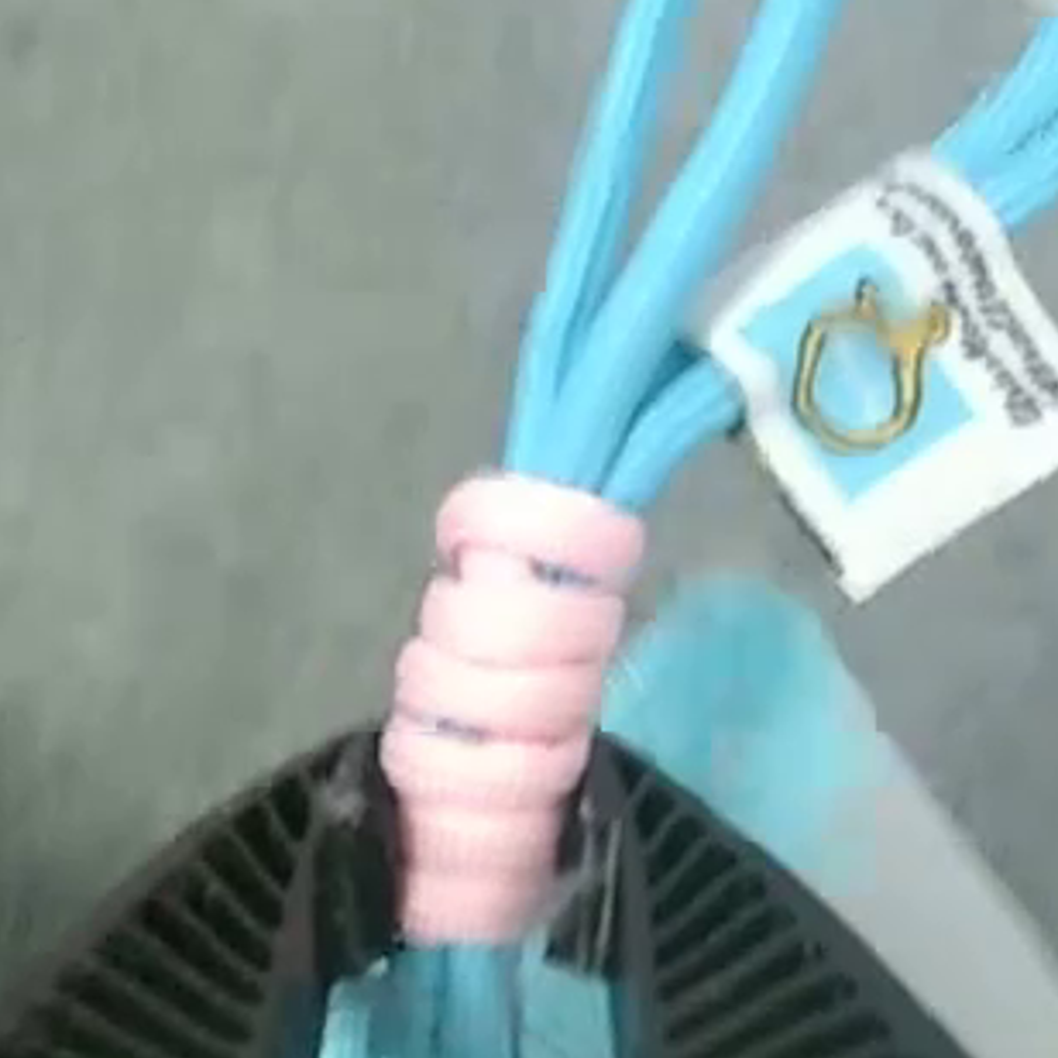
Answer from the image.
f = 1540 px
What are the coordinates, in centimetres, of the small square tag in a camera-centered frame with axes x forward, y right, z down?
Answer:
12.4, 2.6, -1.1
